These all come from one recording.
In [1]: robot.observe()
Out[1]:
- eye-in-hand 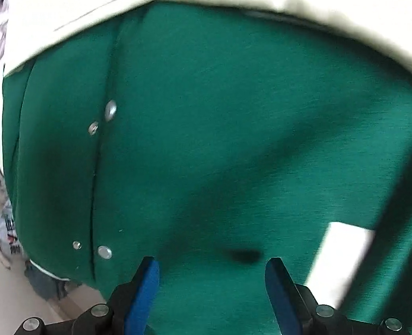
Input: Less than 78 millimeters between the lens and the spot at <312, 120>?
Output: No.
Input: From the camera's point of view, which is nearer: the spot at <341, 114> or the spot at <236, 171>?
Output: The spot at <341, 114>.
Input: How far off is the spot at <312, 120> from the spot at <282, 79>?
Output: 25 millimeters.
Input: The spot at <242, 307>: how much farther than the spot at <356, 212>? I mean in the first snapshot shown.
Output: 30 millimeters.
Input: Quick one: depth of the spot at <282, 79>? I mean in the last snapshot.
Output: 112 millimeters.
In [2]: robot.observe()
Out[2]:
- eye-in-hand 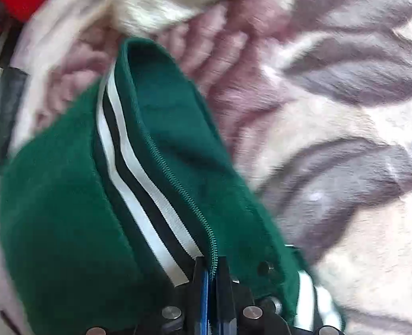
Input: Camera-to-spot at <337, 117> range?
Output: 215 millimeters.
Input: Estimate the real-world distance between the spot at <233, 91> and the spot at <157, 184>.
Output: 166 millimeters.
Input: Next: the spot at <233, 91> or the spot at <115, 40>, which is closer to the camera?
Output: The spot at <233, 91>.
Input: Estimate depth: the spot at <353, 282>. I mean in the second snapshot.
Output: 191 millimeters.
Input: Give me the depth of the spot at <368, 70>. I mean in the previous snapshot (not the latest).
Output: 93 millimeters.
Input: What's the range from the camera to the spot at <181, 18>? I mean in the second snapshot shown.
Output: 283 millimeters.
